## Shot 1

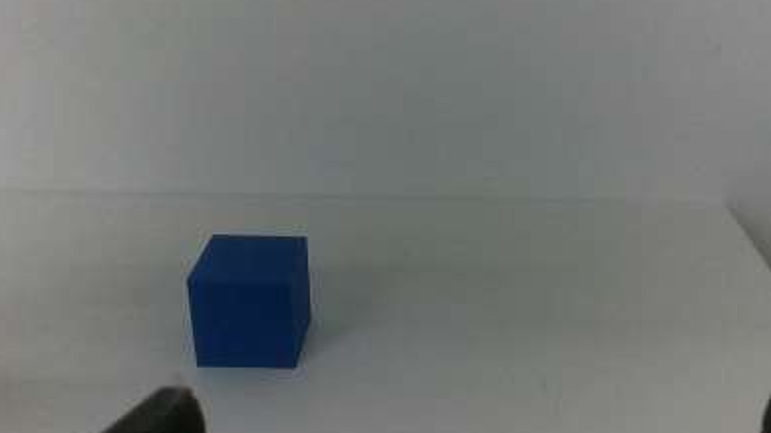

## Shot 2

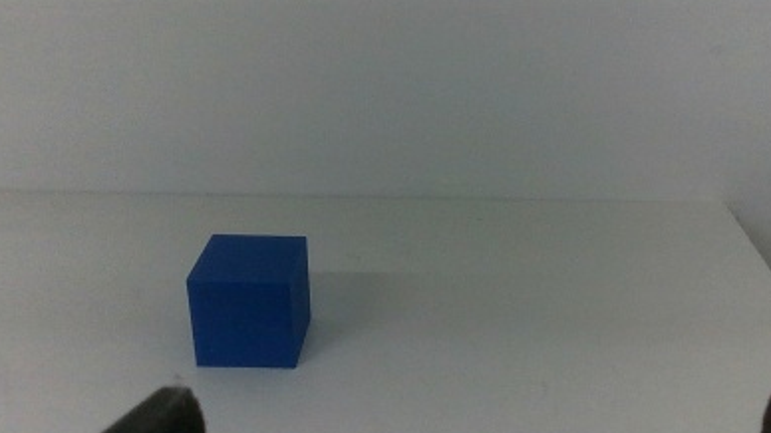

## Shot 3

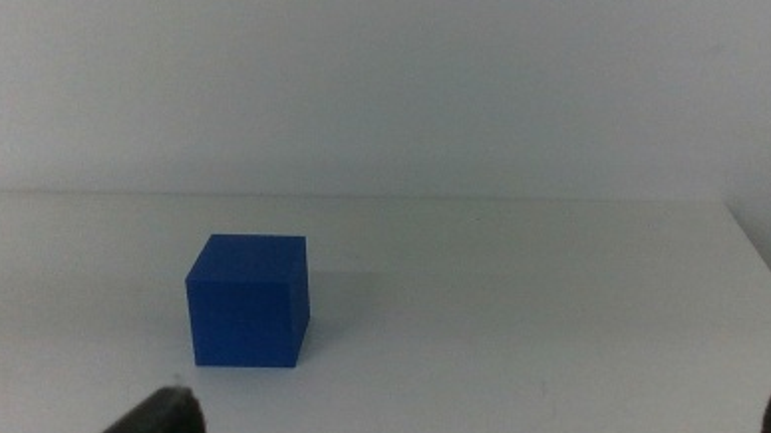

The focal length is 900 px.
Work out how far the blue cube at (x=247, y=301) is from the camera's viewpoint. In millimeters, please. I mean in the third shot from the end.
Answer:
Roughly 438 millimetres from the viewpoint.
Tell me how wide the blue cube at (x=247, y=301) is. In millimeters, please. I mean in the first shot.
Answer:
61 millimetres or so.
